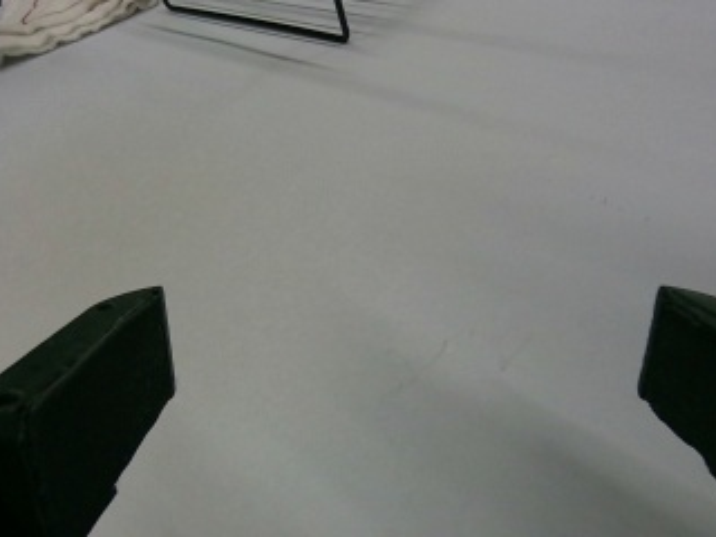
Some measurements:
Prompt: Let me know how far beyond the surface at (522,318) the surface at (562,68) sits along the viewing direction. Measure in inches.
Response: 3.1 in

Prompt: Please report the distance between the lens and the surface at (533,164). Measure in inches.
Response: 7.5 in

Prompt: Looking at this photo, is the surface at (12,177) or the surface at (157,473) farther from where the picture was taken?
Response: the surface at (12,177)

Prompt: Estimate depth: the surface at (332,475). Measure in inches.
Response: 5.2 in

